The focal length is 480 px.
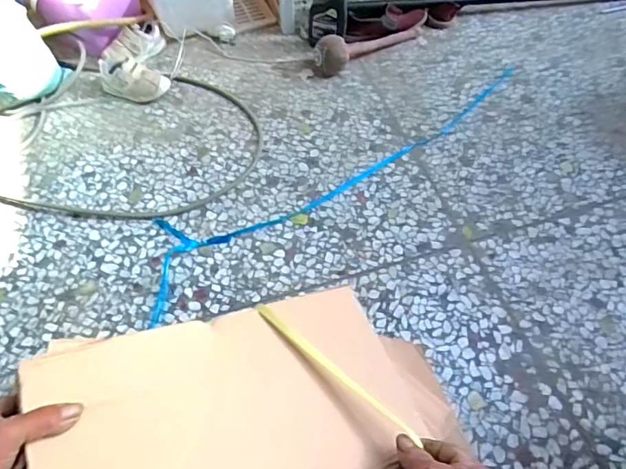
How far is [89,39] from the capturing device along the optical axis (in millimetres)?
1083

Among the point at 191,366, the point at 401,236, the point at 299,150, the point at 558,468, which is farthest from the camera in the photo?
the point at 299,150

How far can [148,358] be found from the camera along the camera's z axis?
1.542 ft

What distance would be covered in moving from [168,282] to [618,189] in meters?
0.885

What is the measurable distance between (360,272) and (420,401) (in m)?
0.282

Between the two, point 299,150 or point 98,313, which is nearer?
point 98,313

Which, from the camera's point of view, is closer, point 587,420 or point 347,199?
point 587,420

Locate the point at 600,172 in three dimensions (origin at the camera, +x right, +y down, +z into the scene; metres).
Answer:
(0.585, -0.125, 0.979)

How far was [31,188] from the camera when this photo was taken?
914 mm

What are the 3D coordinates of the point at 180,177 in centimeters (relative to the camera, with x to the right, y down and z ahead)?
(-25.9, -11.2, 94.1)

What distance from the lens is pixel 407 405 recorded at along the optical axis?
525 mm

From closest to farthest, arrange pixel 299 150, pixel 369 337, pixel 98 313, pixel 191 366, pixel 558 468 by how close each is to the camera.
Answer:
1. pixel 191 366
2. pixel 369 337
3. pixel 558 468
4. pixel 98 313
5. pixel 299 150

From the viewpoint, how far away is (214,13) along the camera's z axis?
113.6cm

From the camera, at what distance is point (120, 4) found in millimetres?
1083

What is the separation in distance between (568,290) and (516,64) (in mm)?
603

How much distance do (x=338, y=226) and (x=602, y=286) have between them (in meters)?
0.472

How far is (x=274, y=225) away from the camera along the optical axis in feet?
2.912

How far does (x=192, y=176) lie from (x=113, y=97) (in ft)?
0.987

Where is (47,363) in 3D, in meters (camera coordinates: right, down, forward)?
(-0.238, 0.115, 0.430)

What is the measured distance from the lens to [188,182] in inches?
36.86

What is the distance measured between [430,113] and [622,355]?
0.594m

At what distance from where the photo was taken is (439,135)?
3.362 feet
